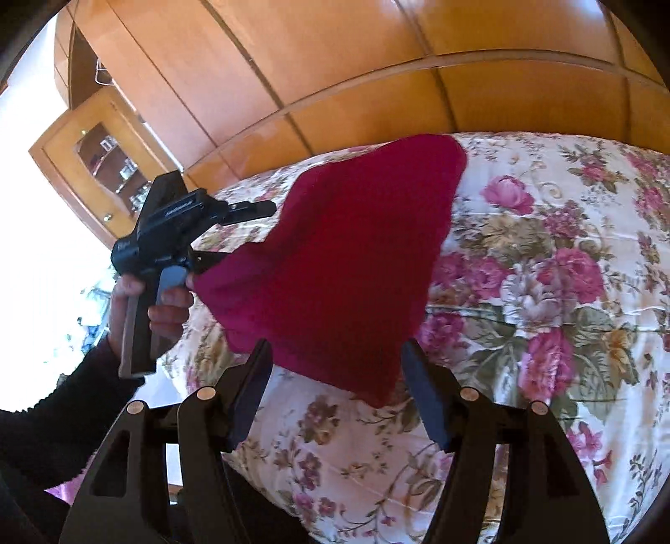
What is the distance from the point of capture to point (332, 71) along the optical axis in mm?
408

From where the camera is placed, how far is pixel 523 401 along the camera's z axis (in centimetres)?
12.2

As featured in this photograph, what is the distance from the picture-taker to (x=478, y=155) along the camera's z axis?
283 mm

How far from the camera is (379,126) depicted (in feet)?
1.600

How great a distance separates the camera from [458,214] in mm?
248

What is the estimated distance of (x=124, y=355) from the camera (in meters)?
0.165

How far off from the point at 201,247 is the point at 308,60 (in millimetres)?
500

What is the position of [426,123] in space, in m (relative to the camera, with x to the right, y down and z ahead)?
(0.183, -0.317, 0.427)

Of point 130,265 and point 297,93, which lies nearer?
point 130,265

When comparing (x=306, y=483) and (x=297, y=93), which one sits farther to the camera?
(x=297, y=93)

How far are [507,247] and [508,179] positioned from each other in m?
0.110

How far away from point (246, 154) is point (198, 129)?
0.237 metres

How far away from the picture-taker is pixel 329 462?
155 millimetres

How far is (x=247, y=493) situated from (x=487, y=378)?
0.712 feet

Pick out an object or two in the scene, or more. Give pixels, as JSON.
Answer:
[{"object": "glass-fronted wooden cabinet", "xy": [96, 167]}, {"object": "garment", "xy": [356, 260]}]

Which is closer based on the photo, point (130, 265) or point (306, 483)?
point (306, 483)

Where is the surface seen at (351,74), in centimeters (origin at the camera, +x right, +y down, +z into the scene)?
(3.1, -42.0, 40.2)

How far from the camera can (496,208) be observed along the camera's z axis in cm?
22.7
